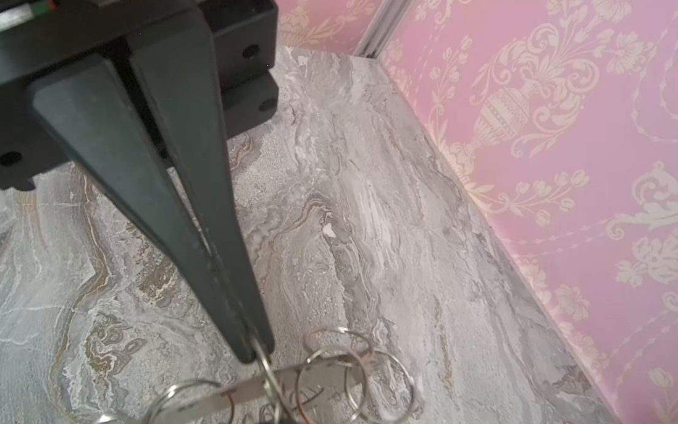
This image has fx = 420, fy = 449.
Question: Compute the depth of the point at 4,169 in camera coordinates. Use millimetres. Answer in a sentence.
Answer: Measured from the camera, the point at 4,169 is 112 mm away.

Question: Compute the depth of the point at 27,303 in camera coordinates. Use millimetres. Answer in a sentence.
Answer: Measured from the camera, the point at 27,303 is 321 mm away.

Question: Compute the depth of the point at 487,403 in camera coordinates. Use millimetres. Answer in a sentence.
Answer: Measured from the camera, the point at 487,403 is 521 mm away.

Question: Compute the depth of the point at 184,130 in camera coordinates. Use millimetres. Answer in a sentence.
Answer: Measured from the camera, the point at 184,130 is 100 mm away.

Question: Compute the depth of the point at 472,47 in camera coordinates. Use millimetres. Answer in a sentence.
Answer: Measured from the camera, the point at 472,47 is 785 mm away.

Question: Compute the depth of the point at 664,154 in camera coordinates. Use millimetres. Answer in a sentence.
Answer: Measured from the camera, the point at 664,154 is 593 mm away.

